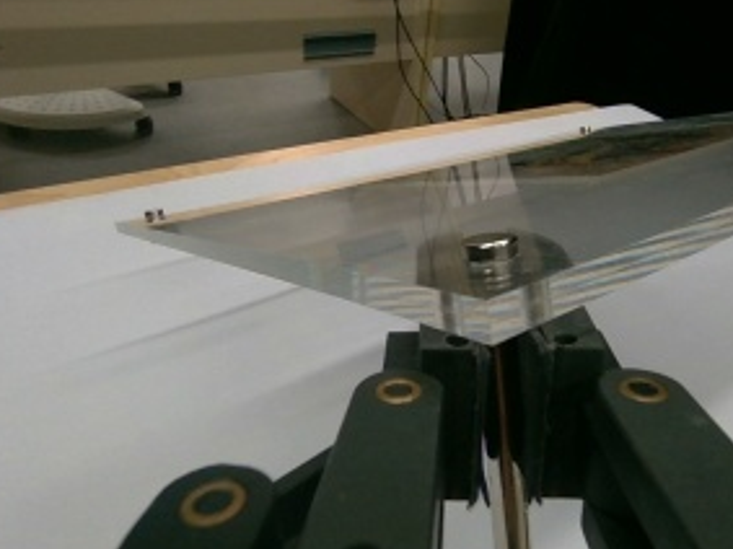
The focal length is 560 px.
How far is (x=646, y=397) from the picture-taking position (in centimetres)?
6.8

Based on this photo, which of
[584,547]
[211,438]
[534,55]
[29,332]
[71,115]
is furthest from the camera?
[71,115]

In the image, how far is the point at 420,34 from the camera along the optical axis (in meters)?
1.59

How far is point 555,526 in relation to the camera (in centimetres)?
22.2

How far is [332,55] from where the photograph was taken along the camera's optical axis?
1510 millimetres

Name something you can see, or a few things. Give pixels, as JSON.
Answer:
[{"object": "round metal magnet", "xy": [490, 244]}, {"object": "sheet", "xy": [607, 192]}]

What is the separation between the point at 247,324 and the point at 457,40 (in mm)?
1558

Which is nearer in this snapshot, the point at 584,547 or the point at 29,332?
the point at 584,547

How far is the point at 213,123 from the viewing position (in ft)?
6.02

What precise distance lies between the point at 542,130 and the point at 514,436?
20.54 inches

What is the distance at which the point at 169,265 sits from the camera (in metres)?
0.35

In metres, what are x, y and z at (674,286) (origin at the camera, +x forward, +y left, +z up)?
(0.354, -0.206, -0.008)

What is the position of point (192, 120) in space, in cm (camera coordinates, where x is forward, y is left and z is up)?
(184.8, 54.3, 49.0)

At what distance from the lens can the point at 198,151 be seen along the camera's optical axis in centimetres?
167.7

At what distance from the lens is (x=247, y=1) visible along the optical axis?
1.34m

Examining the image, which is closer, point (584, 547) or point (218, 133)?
point (584, 547)

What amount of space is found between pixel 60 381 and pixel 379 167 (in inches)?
10.97

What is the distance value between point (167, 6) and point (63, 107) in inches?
21.75
